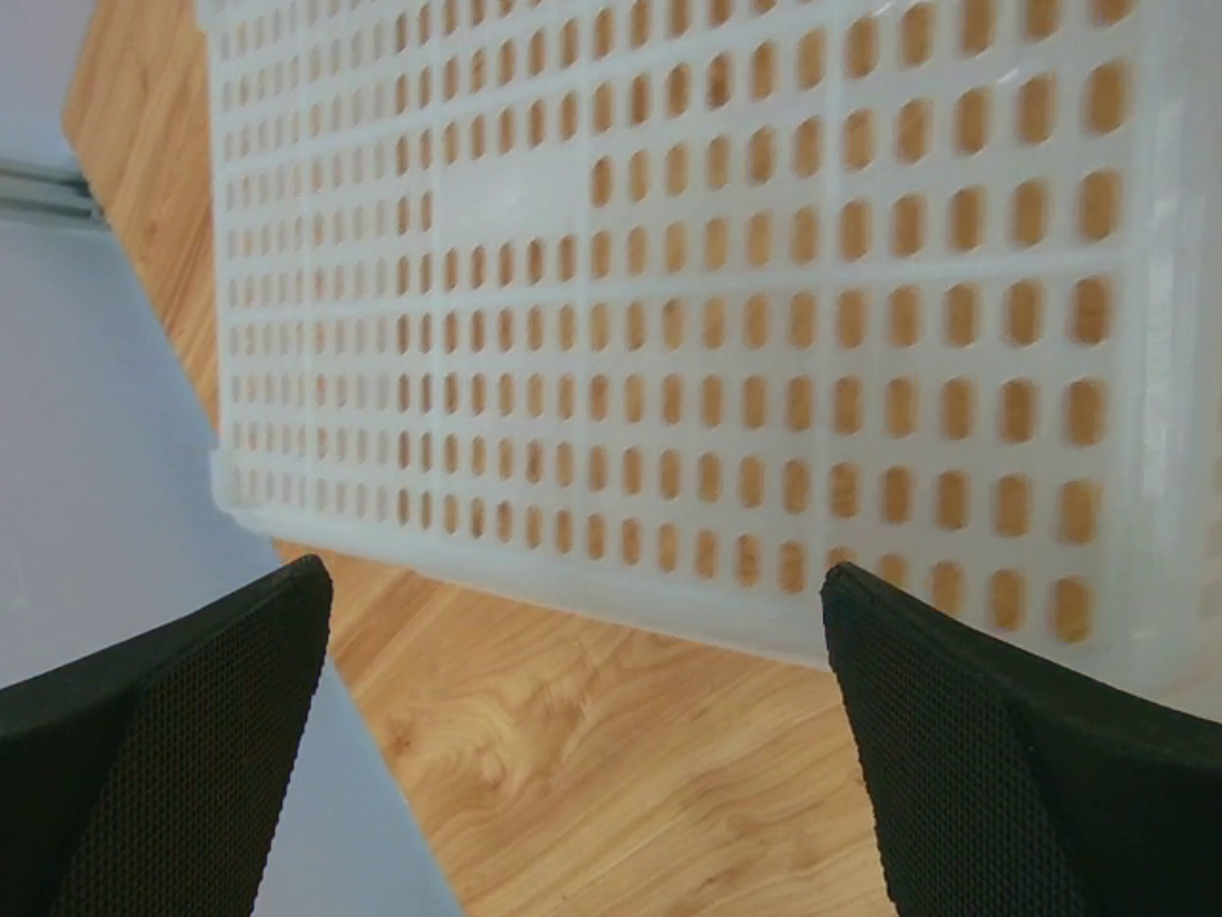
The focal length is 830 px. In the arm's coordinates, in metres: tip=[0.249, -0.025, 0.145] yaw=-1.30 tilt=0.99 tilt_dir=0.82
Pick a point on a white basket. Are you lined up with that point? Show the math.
White basket: pixel (1037, 306)
Going straight down, the gripper lands at: (849, 503)
Offset right in the picture ~ 0.066 m
Offset up in the picture ~ 0.047 m
Picture right, in the arm's axes = (cos(yaw), sin(yaw)) = (cos(-1.30), sin(-1.30)) = (0.267, -0.964)
Picture up, in the arm's axes = (-sin(yaw), cos(yaw)) = (0.964, 0.267)
Move = offset right * picture right + offset up * picture up = 0.066 * (0.267, -0.964) + 0.047 * (0.964, 0.267) = (0.063, -0.051) m
Target = tip + move = (0.249, -0.025) + (0.063, -0.051) = (0.312, -0.076) m
Distance to move = sqrt(0.063**2 + (-0.051)**2) = 0.081 m
Lined up (within 0.02 m)? 0.081 >= 0.02, so no
